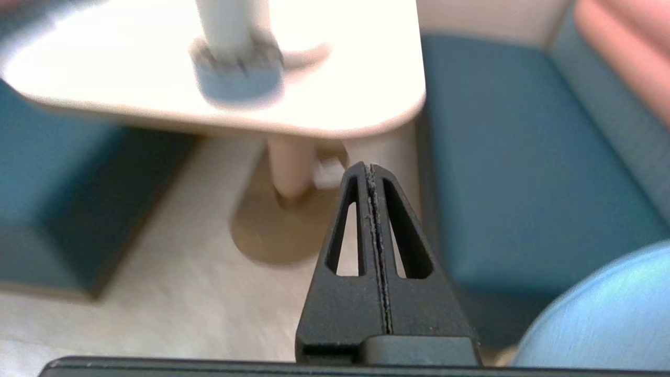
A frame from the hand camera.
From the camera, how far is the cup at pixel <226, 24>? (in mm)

418mm.

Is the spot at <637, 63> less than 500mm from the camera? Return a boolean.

False

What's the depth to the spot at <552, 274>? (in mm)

649mm.

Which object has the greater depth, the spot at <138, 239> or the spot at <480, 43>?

The spot at <480, 43>.

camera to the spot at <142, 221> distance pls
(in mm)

1116mm.

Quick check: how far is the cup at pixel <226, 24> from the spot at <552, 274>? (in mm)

707mm.

